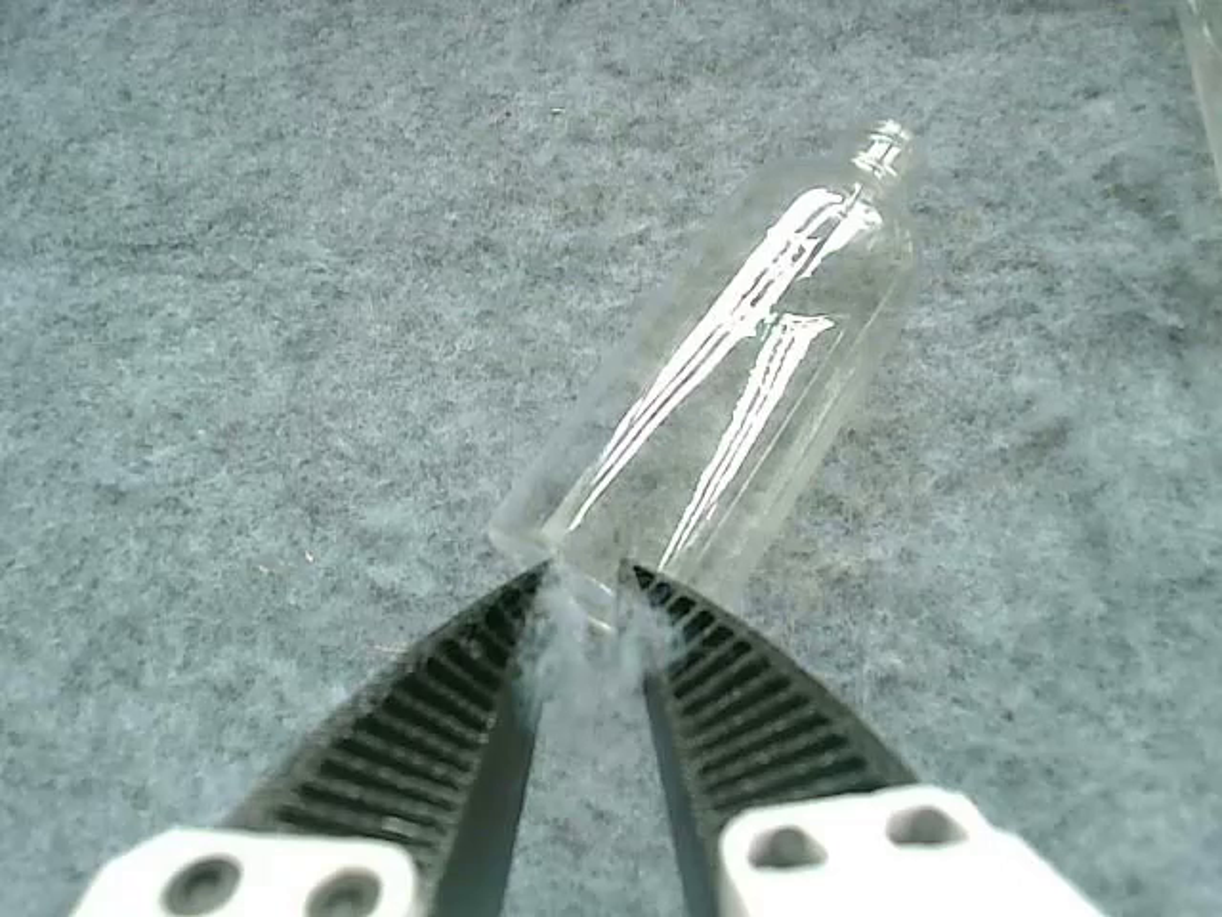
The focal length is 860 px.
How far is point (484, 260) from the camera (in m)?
0.196
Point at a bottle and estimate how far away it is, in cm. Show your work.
Pixel: (676, 469)
Endpoints: (647, 301), (833, 435)
Size in pixels = √((833 - 647)² + (435 - 301)²) = 229 px
True size ≈ 4.9 cm
Distance = focal length × true size / size in pixels = 860 × 4.9 / 229 = 18.4 cm
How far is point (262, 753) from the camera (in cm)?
16.0
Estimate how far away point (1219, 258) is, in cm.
18.1
